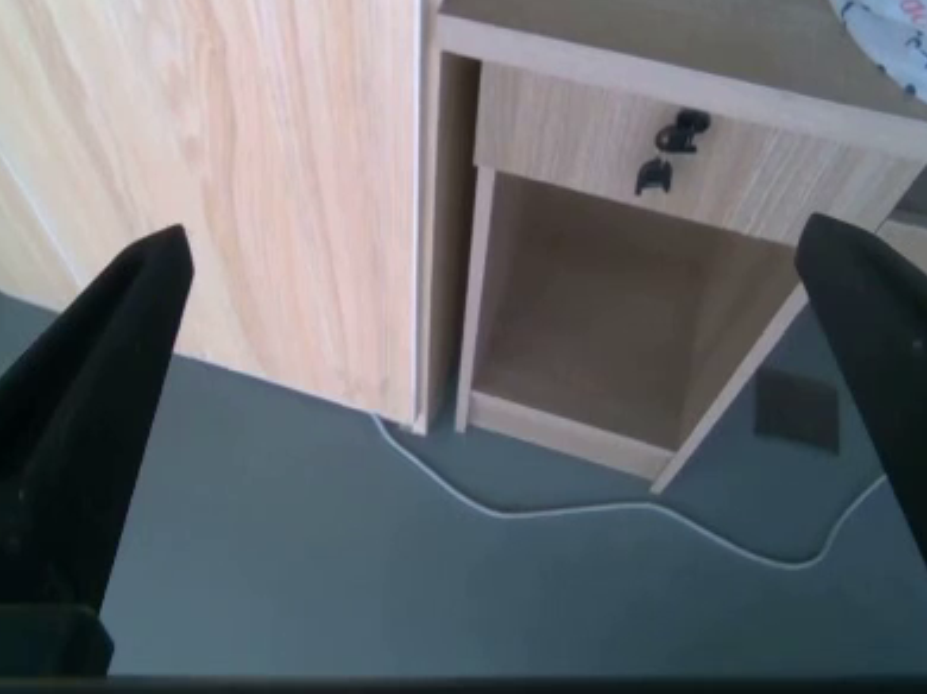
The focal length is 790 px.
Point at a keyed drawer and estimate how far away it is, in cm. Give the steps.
Pixel: (564, 131)
Edge pixels: (478, 108), (888, 213)
Size in pixels = sqrt((888 - 478)^2 + (213 - 108)^2) = 423 px
Real size ≈ 29.2 cm
Distance from the camera = focal length * real size / size in pixels = 790 * 29.2 / 423 = 54.5 cm
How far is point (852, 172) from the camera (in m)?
0.522
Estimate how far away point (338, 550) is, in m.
1.012
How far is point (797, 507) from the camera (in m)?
1.076
